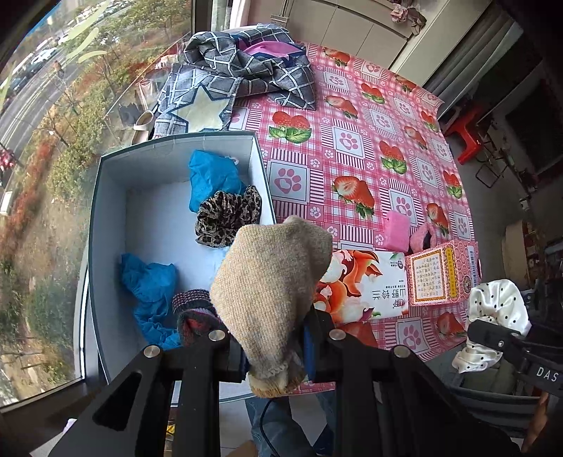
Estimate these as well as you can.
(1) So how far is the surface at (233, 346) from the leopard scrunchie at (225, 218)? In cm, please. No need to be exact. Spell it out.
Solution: Twenty centimetres.
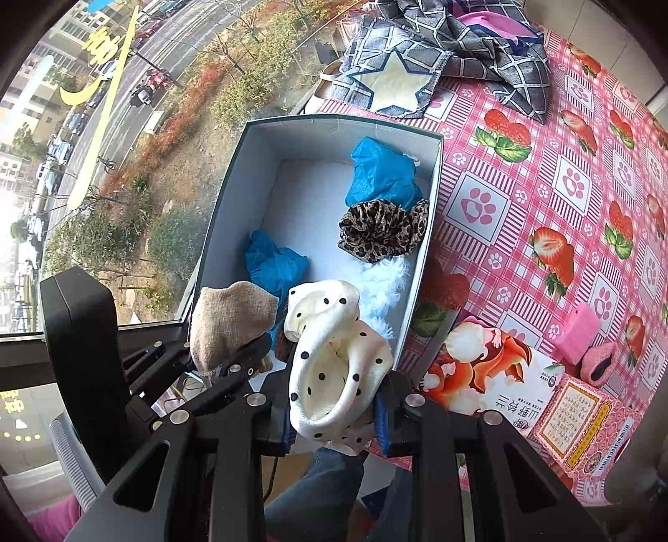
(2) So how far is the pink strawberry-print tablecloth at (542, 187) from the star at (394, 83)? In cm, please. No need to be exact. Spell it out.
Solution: Twenty-five centimetres.
